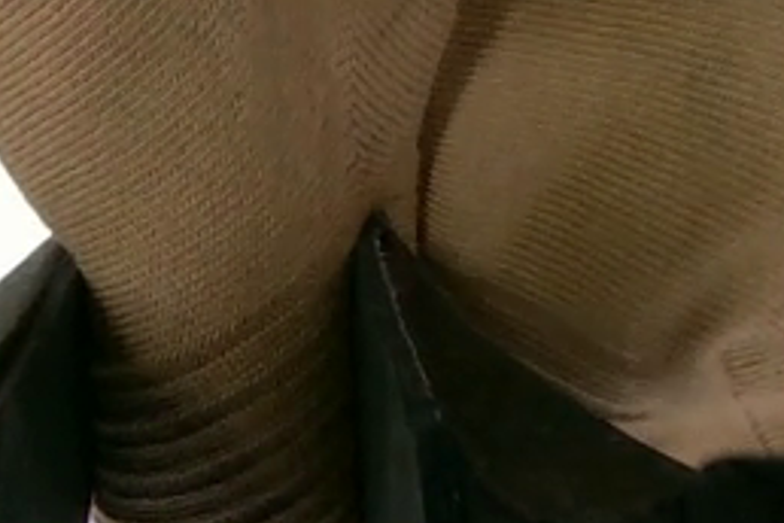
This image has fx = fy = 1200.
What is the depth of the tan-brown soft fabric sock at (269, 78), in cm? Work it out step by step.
Physical size ~ 4.8 cm
Opposite edges: (14, 174), (450, 11)
Size in the image = sqrt((450 - 14)**2 + (174 - 11)**2) = 465 px
Distance = focal length * physical size / size in the image = 1200 * 4.8 / 465 = 12.4 cm
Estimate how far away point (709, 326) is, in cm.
12.9
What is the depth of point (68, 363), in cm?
11.9
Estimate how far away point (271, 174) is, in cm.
11.9
